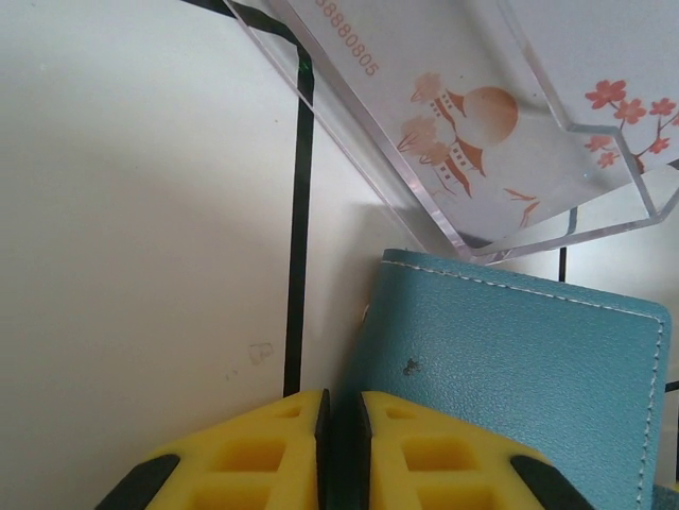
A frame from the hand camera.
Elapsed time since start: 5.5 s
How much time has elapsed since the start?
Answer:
5.5 s
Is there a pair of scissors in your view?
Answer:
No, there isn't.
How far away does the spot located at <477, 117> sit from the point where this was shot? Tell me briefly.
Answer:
0.085 m.
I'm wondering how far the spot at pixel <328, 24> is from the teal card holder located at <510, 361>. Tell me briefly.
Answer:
Looks like 0.080 m.
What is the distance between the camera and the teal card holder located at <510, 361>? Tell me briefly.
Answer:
It's roughly 0.093 m from the lens.
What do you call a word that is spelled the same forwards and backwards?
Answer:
It is called a palindrome.
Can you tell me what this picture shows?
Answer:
Yellow and black gripper fingers are near a teal stitched wallet-like item and a clear plastic holder with a blossom-and-pagoda print, on a white surface with dark lines.
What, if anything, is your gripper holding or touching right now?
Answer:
My gripper doesn't appear to be holding anything, though its fingers are right by the teal leather-like item.
